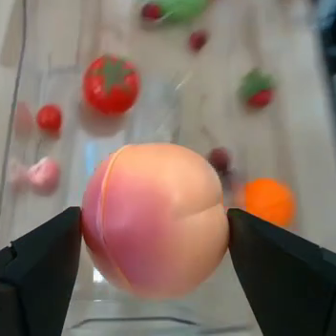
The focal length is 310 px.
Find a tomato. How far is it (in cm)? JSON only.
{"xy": [111, 83], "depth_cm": 27.5}
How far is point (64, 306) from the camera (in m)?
0.087
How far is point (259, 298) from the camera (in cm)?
8.5
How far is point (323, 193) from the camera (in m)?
0.351
